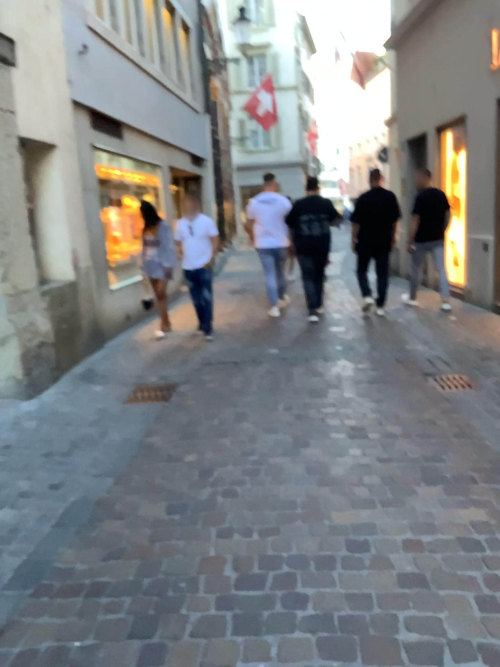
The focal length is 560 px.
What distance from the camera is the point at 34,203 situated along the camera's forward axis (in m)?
4.57

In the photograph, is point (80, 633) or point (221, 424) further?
point (221, 424)

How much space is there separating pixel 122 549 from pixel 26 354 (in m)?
2.64

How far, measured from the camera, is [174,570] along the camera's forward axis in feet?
7.11

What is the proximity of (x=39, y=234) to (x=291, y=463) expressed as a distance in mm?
2996

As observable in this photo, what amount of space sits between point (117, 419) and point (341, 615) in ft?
8.04

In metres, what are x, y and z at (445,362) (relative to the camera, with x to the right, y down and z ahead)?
(1.59, 0.29, 4.53)

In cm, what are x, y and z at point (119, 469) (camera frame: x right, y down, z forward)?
(-73, 80, 315)

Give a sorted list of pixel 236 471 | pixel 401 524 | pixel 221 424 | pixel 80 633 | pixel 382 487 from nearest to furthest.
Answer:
pixel 80 633 < pixel 401 524 < pixel 382 487 < pixel 236 471 < pixel 221 424

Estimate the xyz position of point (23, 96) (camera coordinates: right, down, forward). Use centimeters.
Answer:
(-176, -179, 438)

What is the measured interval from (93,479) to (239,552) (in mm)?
1134

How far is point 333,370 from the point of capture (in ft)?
14.5

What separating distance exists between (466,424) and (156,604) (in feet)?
8.07

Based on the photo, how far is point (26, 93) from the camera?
4406mm

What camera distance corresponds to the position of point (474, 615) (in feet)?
6.04

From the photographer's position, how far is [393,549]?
7.19 feet

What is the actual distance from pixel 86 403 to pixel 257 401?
1.33 metres

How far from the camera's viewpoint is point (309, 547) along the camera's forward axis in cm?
225

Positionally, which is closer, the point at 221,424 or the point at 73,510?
the point at 73,510

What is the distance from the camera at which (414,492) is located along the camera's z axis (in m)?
2.65

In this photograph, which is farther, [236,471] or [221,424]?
[221,424]

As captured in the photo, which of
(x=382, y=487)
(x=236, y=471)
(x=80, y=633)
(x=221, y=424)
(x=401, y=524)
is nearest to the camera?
(x=80, y=633)

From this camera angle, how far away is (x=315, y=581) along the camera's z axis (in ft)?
6.67
